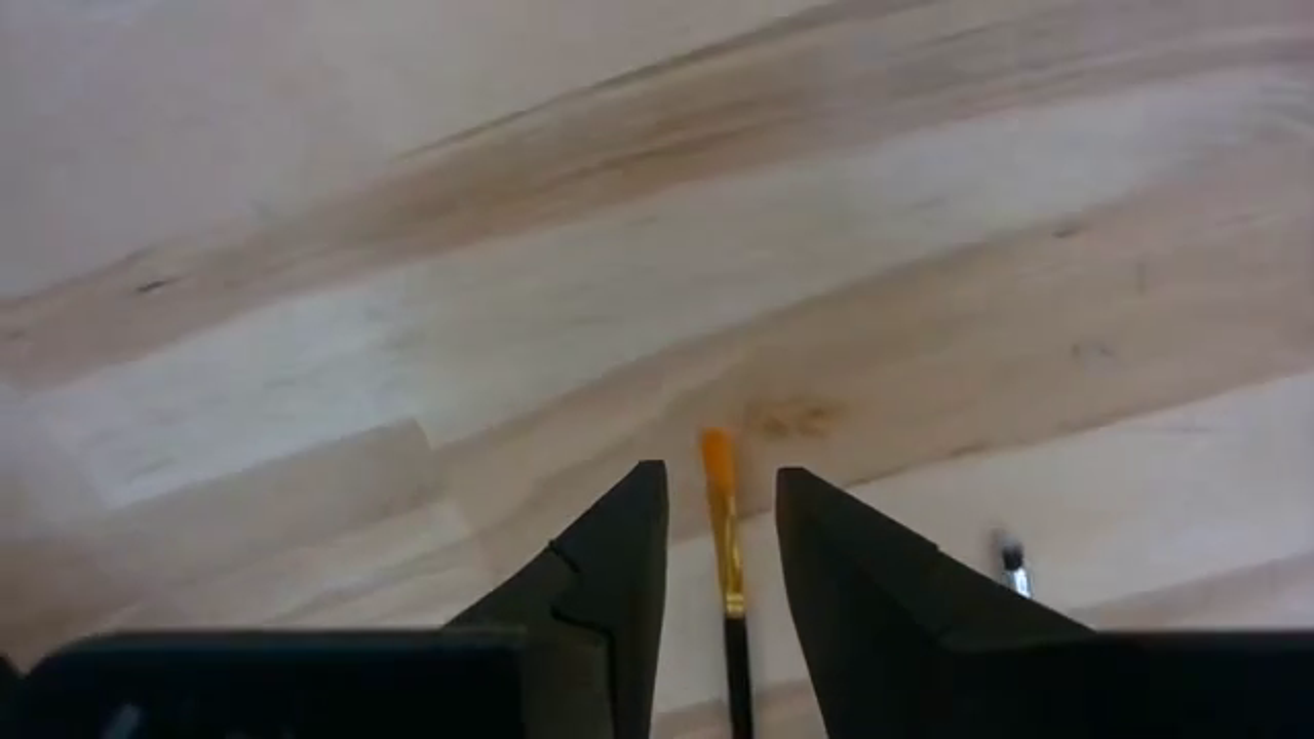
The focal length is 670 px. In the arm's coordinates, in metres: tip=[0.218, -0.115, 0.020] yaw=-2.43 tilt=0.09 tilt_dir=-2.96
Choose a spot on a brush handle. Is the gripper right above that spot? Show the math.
Brush handle: at (736, 627)
Where the gripper would land: (708, 439)
Offset right in the picture ≈ 0.007 m
Offset up in the picture ≈ -0.046 m
Picture right, in the arm's axes = (cos(yaw), sin(yaw)) = (cos(-2.43), sin(-2.43)) = (-0.757, -0.653)
Picture up, in the arm's axes = (-sin(yaw), cos(yaw)) = (0.653, -0.757)
Move = offset right · picture right + offset up · picture up = 0.007 · (-0.757, -0.653) + (-0.046) · (0.653, -0.757) = (-0.035, 0.030) m
Target = tip + move = (0.218, -0.115) + (-0.035, 0.030) = (0.183, -0.085) m
Distance to move = √((-0.035)² + 0.030²) = 0.046 m
Lined up (within 0.02 m)? 0.046 ≥ 0.02, so no
